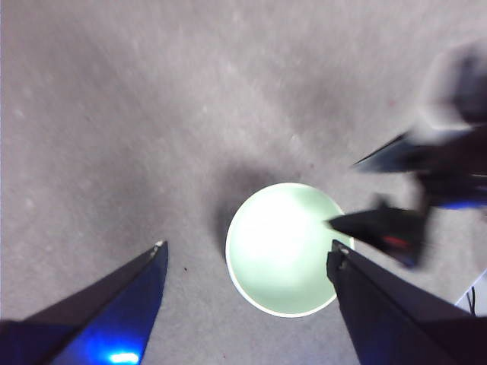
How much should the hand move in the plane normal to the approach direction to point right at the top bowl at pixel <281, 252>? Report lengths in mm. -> 42 to the right, 165 down
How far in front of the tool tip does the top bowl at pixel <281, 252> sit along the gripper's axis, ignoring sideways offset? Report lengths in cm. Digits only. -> 26.6
